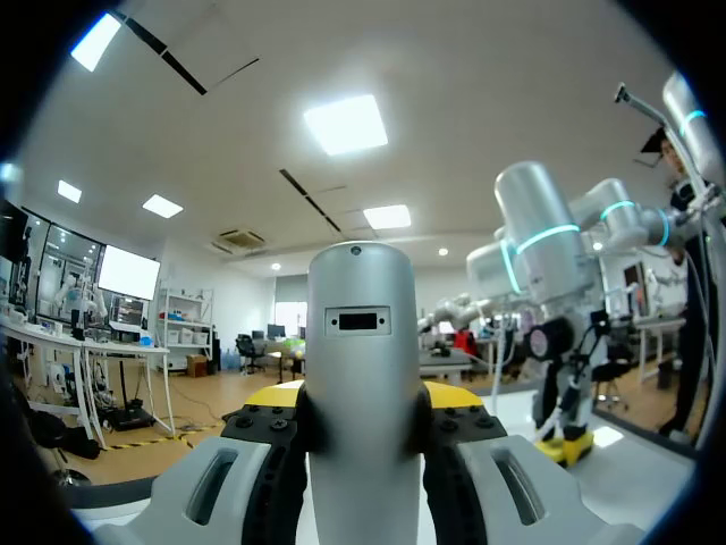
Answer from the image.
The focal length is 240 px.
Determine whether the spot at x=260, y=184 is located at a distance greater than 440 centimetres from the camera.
no
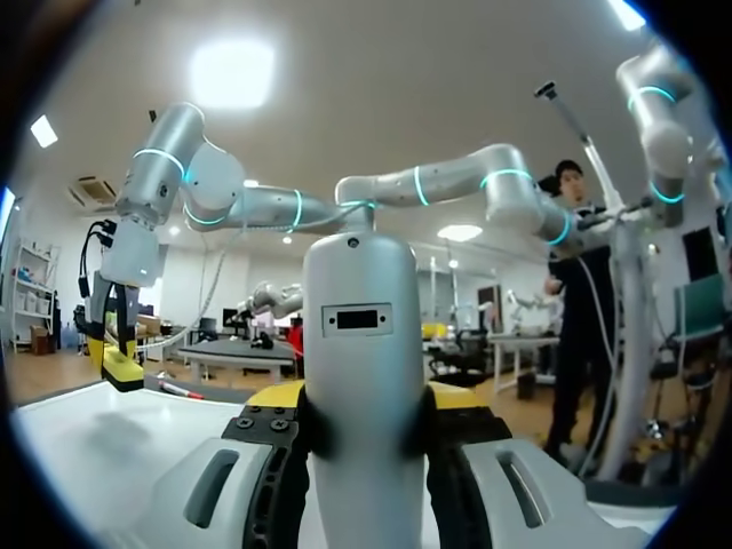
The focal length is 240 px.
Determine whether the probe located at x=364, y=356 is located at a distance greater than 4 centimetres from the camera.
yes
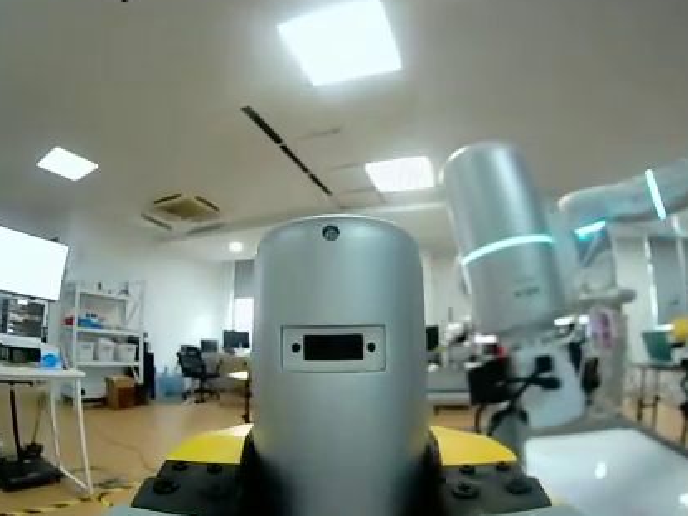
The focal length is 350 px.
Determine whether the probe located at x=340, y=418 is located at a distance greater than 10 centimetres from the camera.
no
